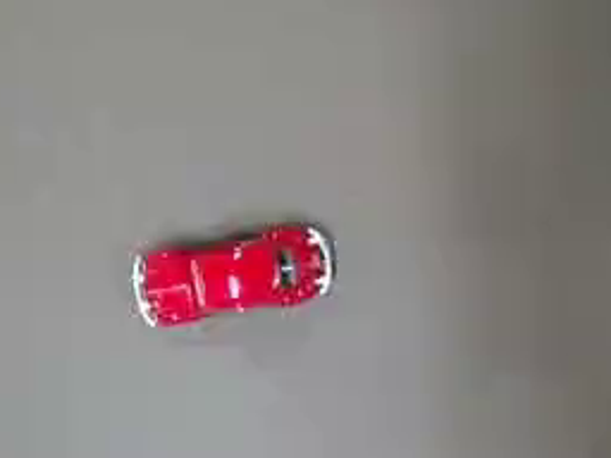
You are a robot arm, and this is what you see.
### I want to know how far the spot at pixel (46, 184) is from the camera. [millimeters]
That's 580mm.

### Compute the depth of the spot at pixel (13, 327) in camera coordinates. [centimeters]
It's 58.4cm away.

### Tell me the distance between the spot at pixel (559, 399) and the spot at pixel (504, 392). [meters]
Somewhere around 0.034m.

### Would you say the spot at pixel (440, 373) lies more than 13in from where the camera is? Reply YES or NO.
YES

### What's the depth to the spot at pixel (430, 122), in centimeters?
Roughly 55.9cm.

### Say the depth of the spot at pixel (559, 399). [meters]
Close to 0.556m.

